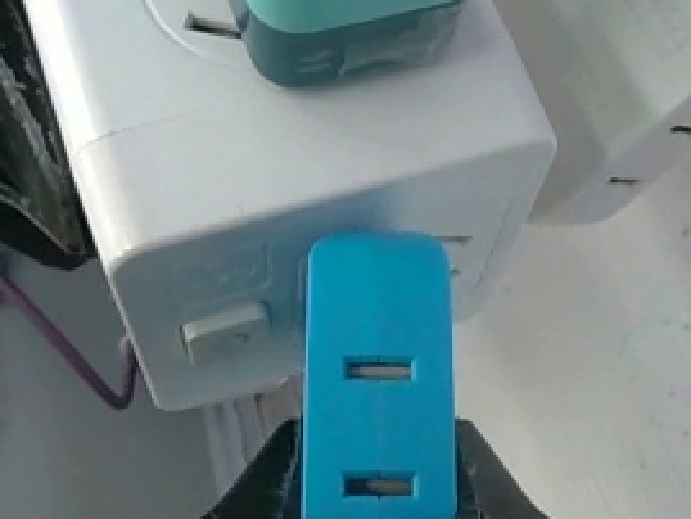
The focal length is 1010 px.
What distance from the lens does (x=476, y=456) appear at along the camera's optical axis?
0.123 metres

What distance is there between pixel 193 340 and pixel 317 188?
3.0cm

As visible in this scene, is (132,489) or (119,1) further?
(132,489)

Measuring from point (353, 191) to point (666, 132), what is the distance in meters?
0.047

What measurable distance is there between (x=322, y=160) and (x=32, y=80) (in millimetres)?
63

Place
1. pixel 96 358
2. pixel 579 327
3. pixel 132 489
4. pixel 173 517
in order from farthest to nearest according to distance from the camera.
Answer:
pixel 96 358, pixel 132 489, pixel 173 517, pixel 579 327

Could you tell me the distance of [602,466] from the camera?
0.313 meters

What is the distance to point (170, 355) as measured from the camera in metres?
0.141

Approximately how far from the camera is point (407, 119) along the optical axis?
0.410 feet

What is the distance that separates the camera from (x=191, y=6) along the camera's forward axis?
12.9 cm

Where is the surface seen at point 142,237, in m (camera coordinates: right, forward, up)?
(-0.023, 0.117, 0.002)

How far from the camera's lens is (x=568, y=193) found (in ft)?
0.478

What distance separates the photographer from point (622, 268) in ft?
1.072

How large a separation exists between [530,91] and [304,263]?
0.118 ft

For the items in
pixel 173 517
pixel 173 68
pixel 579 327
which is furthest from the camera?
pixel 173 517

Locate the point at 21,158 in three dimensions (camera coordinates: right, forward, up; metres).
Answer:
(-0.053, 0.171, 0.017)

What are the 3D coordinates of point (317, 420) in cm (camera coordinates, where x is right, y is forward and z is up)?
(-0.3, 11.2, -1.8)

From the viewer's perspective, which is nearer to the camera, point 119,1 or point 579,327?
point 119,1

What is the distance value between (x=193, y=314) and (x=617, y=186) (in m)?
0.064

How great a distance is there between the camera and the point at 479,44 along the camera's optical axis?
0.130 metres

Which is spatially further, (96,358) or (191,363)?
(96,358)

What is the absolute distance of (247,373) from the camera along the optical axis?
0.152 m

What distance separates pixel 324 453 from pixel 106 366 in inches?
22.27
